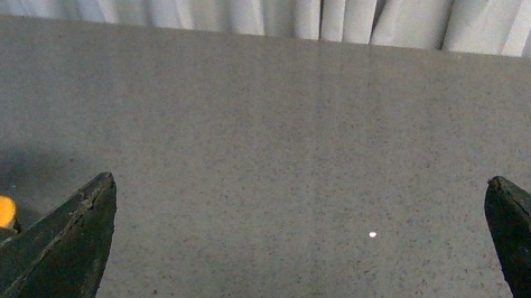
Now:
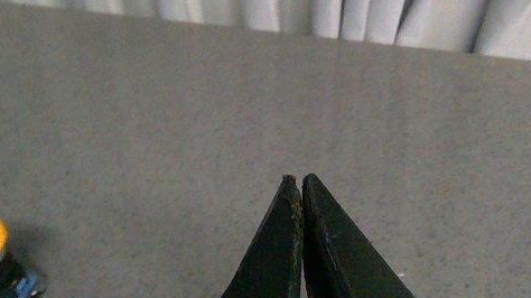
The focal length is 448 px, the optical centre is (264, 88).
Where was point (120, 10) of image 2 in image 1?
[115, 19]
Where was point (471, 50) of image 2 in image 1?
[439, 48]
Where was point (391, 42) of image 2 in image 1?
[367, 41]
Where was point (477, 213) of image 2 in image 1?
[441, 183]
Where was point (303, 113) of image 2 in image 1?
[285, 104]
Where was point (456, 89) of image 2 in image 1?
[425, 80]
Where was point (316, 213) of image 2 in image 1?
on the gripper
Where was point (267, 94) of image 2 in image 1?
[253, 89]
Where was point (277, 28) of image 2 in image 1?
[262, 32]
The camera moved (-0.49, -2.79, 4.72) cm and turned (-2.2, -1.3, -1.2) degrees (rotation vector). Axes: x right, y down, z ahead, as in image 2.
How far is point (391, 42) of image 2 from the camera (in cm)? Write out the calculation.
Same point in image 1: (367, 41)
Lens distortion: small
With the camera's turn undone = (367, 41) rotated by (2.2, 1.3, 1.2) degrees = (379, 26)
Shift in y = 26 - 42 = -16 px
Pixels from centre = 26 - 88 = -62 px
Depth = (focal length × move down - pixels from centre × move ahead) / shift = (448 × (-2.79) - (-62) × 4.72) / (-16) = (-1249.92 - (-292.64)) / (-16) = -957.28 / (-16) = 59.8 cm
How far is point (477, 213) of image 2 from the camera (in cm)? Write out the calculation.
Same point in image 1: (441, 183)
Lens distortion: small
With the camera's turn undone = (441, 183) rotated by (2.2, 1.3, 1.2) degrees = (450, 170)
Shift in y = 170 - 213 = -43 px
Pixels from centre = 170 - 88 = 82 px
Depth = (focal length × move down - pixels from centre × move ahead) / shift = (448 × (-2.79) - 82 × 4.72) / (-43) = (-1249.92 - 387.04) / (-43) = -1636.96 / (-43) = 38.1 cm
